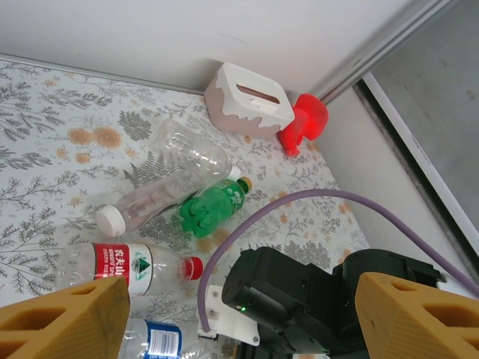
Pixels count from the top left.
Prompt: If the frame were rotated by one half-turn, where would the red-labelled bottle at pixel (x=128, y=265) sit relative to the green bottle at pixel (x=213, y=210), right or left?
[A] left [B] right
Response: B

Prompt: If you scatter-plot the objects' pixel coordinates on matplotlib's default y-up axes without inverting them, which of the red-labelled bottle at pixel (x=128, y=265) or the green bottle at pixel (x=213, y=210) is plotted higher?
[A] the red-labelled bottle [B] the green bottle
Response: A

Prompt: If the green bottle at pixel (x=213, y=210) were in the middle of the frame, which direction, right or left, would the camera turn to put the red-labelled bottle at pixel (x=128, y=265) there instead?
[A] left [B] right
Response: A

